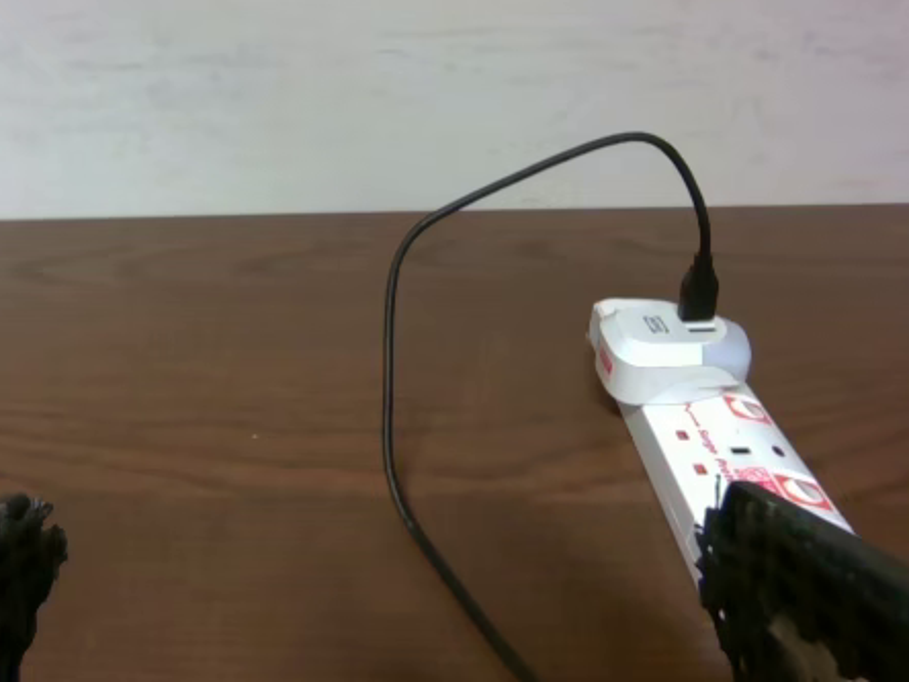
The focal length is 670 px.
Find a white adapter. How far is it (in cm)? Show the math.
Location: (672, 363)
Opposite edges: (642, 454), (759, 400)
Span in pixels = sqrt((759 - 642)**2 + (454 - 400)**2) = 129 px
True span ~ 6.4 cm
Depth = focal length * true span / span in pixels = 670 * 6.4 / 129 = 33.2 cm
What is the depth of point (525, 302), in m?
0.46
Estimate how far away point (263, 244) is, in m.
0.57
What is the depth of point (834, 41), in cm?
51.4
